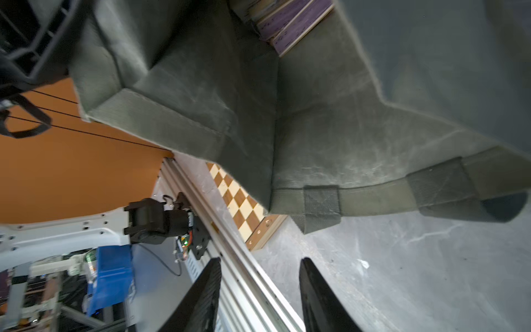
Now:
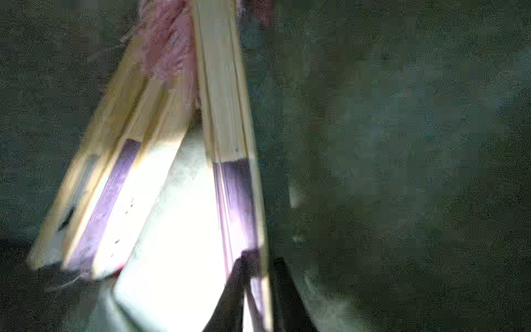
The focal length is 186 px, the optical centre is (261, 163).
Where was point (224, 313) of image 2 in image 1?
on the gripper
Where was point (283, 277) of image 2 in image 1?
on the gripper
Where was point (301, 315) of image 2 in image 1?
on the gripper
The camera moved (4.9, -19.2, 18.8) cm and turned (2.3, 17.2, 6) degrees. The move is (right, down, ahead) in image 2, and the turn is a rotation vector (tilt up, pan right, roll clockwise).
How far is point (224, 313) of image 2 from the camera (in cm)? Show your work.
In image 1: it moves with the camera, so can't triangulate
Depth: about 6.1 cm
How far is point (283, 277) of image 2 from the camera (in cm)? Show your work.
In image 1: it moves with the camera, so can't triangulate
Depth: about 7.8 cm
